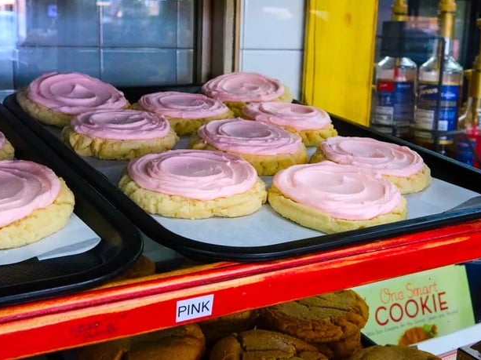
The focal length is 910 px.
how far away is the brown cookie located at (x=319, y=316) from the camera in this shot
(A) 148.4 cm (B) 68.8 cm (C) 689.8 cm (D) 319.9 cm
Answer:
B
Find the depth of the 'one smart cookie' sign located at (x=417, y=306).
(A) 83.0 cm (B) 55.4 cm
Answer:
A
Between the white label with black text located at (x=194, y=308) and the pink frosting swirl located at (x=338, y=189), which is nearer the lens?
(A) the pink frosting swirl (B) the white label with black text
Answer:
B
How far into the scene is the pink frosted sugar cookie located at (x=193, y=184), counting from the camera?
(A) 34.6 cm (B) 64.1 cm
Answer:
B
